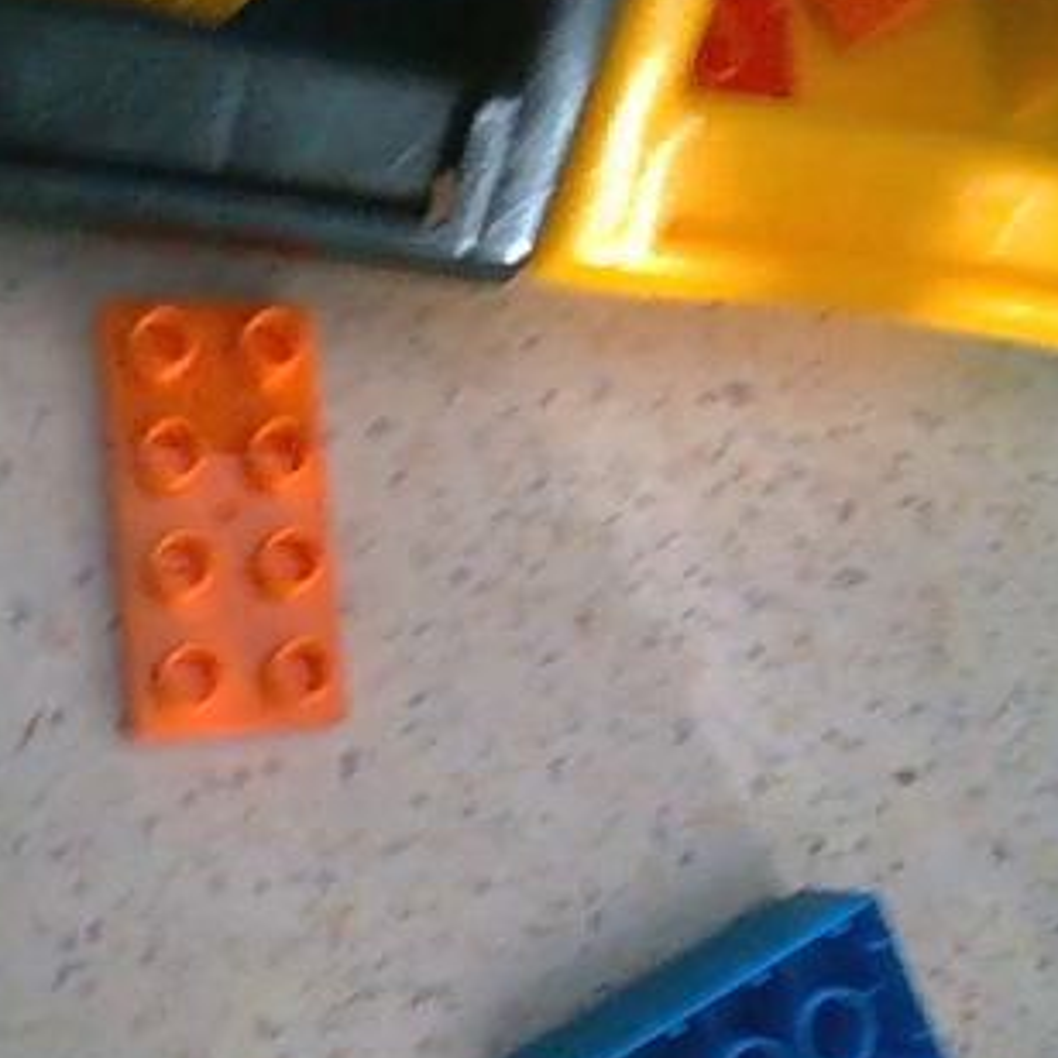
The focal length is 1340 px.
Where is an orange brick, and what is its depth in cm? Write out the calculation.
Location: (221, 520)
Edge pixels: (202, 303), (239, 734)
Apparent size = √((239 - 202)² + (734 - 303)²) = 433 px
Physical size ≈ 6.3 cm
Distance = focal length · physical size / apparent size = 1340 · 6.3 / 433 = 19.5 cm
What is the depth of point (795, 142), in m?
0.18
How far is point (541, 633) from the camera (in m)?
0.22
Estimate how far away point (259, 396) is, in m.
0.20
